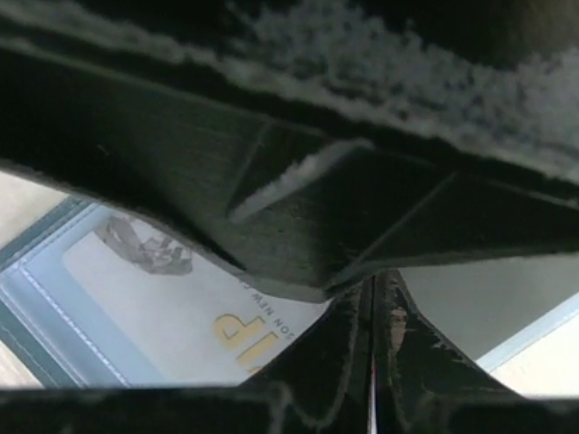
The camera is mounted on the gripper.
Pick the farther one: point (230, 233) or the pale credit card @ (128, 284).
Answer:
the pale credit card @ (128, 284)
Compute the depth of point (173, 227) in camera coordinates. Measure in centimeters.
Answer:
8cm
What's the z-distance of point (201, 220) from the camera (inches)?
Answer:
3in
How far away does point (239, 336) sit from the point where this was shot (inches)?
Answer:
6in
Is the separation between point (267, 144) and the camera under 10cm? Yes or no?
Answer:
yes
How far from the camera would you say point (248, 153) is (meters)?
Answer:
0.06m
